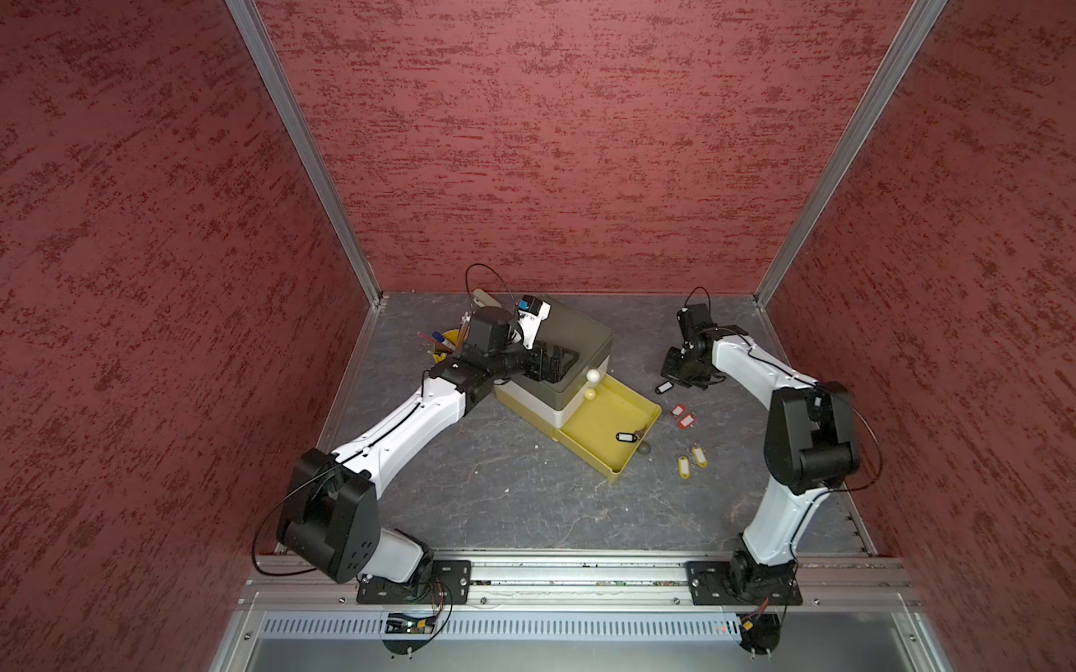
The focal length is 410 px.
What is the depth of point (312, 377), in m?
0.959
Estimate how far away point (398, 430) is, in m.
0.497
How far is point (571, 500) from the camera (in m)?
0.858
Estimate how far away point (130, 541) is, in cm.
54.4
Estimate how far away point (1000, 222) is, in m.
0.610
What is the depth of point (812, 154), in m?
0.932
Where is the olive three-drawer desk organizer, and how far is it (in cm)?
(548, 405), 82.8 cm
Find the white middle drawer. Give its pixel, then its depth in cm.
(528, 397), 84.7 cm
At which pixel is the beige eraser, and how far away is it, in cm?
(480, 297), 118.4 cm
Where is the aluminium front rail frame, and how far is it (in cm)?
(514, 596), 74.4 cm
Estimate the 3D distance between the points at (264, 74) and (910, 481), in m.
1.450
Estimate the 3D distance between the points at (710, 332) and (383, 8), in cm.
81.6
